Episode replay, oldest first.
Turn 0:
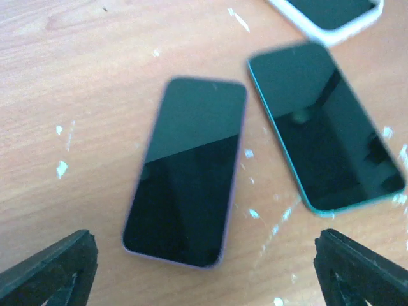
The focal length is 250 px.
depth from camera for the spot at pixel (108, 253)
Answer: Roughly 17.3 cm from the viewpoint.
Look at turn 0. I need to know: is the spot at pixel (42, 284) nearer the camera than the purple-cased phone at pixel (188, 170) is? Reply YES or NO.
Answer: YES
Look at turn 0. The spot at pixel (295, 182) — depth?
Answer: The depth is 18.4 cm.
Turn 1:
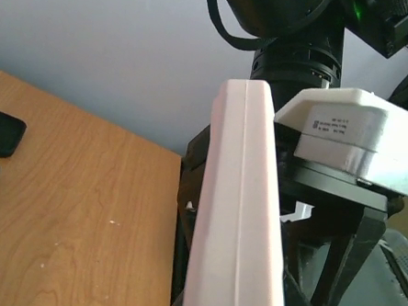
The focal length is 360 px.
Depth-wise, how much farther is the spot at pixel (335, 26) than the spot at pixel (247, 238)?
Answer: That's about 15.6 cm.
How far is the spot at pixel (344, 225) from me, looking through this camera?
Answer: 18.8 cm from the camera.
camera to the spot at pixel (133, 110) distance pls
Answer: Estimated at 70.3 cm.
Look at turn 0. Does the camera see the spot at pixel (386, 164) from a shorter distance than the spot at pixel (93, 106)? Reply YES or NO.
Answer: YES
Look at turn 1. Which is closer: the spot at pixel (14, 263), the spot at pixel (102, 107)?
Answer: the spot at pixel (14, 263)
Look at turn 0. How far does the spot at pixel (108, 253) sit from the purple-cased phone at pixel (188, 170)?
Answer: It comes to 8.1 cm.
